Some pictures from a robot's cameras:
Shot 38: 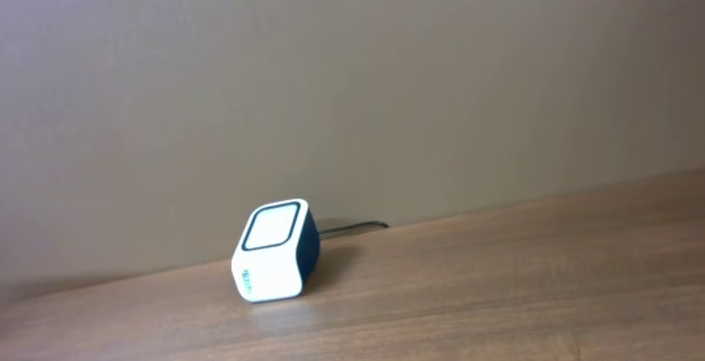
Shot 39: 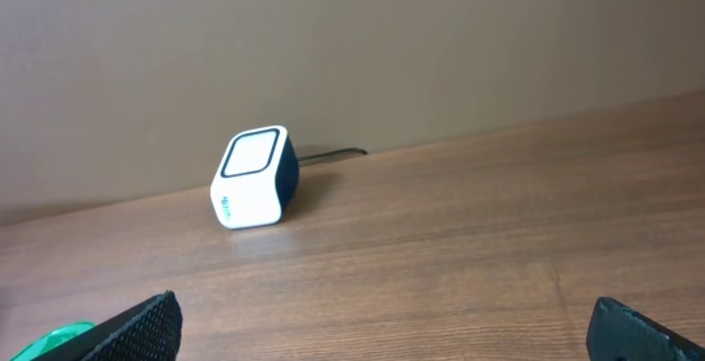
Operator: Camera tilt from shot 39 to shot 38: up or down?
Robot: up
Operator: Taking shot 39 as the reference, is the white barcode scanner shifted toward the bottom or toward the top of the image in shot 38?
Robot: toward the bottom
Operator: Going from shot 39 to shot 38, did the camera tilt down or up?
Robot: up
